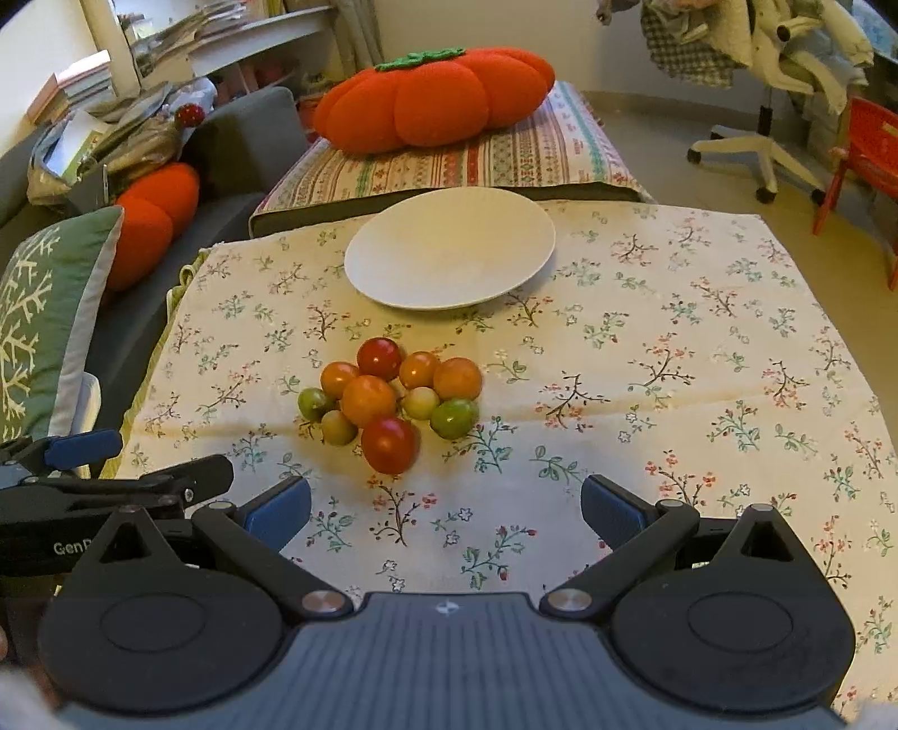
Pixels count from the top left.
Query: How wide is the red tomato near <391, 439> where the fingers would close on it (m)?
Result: 0.042
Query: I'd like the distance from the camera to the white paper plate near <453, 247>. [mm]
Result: 440
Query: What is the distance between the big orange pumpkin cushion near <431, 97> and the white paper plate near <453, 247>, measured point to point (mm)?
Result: 204
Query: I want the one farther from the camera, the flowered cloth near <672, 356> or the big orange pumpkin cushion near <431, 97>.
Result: big orange pumpkin cushion
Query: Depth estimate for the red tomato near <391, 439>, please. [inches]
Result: 11.3
